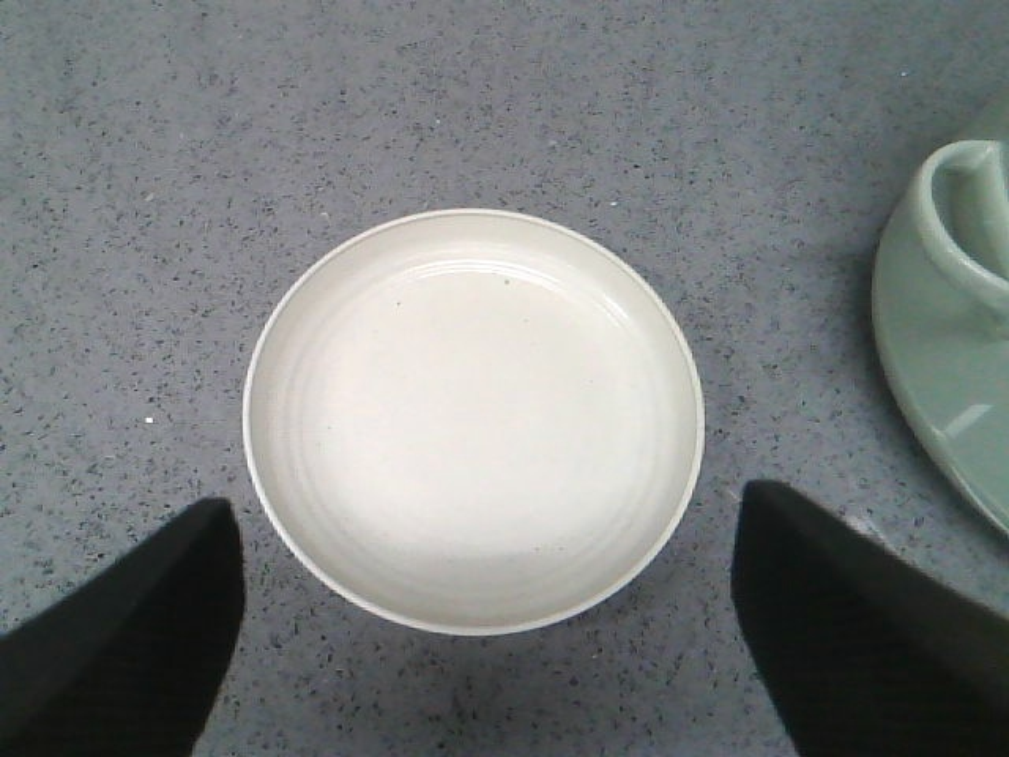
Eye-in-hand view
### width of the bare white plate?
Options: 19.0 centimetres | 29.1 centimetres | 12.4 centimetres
19.0 centimetres

